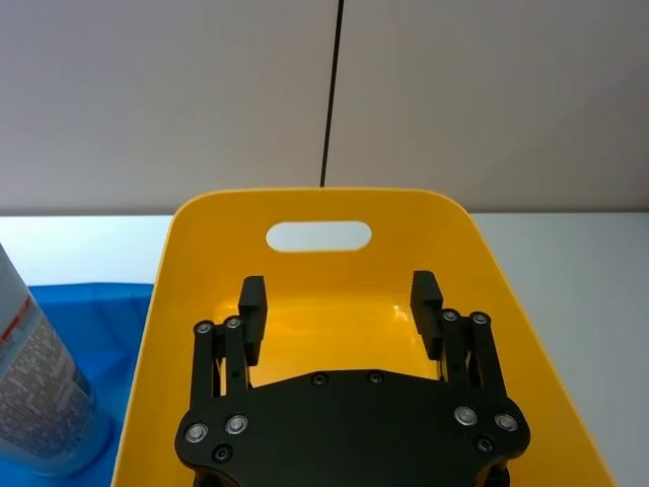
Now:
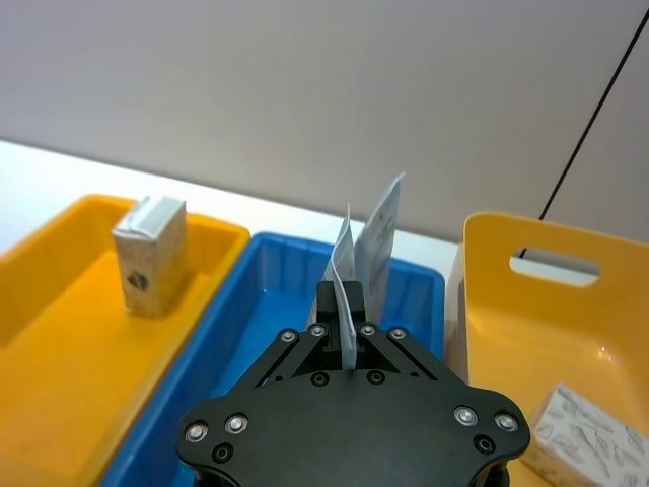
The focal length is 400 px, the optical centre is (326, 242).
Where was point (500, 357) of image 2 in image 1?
[282, 357]
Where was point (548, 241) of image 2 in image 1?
[298, 211]
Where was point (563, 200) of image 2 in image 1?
[340, 139]
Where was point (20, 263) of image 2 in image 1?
out of view
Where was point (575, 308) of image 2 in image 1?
[360, 272]
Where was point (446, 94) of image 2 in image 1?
[145, 29]
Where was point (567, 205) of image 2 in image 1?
[347, 144]
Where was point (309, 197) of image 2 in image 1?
[35, 197]
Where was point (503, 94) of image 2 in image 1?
[219, 19]
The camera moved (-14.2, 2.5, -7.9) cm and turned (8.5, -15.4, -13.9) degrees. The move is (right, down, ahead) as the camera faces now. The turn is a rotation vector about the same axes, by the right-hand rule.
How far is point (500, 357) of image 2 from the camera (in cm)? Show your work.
Same point in image 1: (282, 357)
Lens distortion: small
Corrected for the turn = (282, 357) rotated by (-8.5, 15.4, 13.9) degrees = (354, 422)
Disparity in x = 354 - 500 = -146 px
Pixels from centre = 354 - 326 = 28 px
Depth = (focal length · move right - pixels from centre · move ahead) / disparity = (400 · (-14.2) - 28 · (-7.9)) / (-146) = (-5680 - (-221.2)) / (-146) = -5458.8 / (-146) = 37.4 cm
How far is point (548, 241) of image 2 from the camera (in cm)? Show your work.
Same point in image 1: (298, 211)
Lens distortion: small
Corrected for the turn = (298, 211) rotated by (-8.5, 15.4, 13.9) degrees = (407, 278)
Disparity in x = 407 - 548 = -141 px
Pixels from centre = 407 - 326 = 81 px
Depth = (focal length · move right - pixels from centre · move ahead) / disparity = (400 · (-14.2) - 81 · (-7.9)) / (-141) = (-5680 - (-639.9)) / (-141) = -5040.1 / (-141) = 35.7 cm
